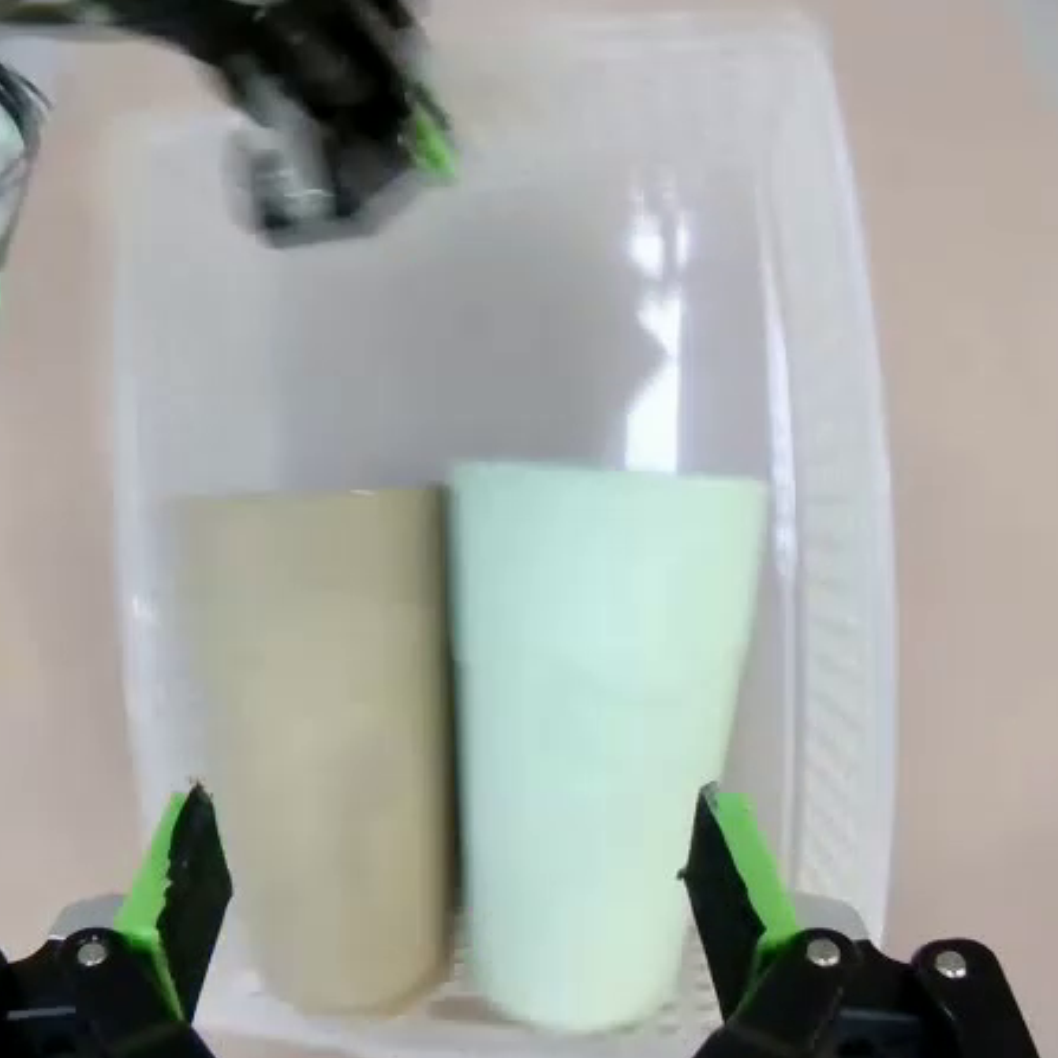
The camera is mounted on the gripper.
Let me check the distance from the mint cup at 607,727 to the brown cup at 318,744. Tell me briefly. Roughly 8.1 centimeters.
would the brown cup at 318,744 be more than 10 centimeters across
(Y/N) N.
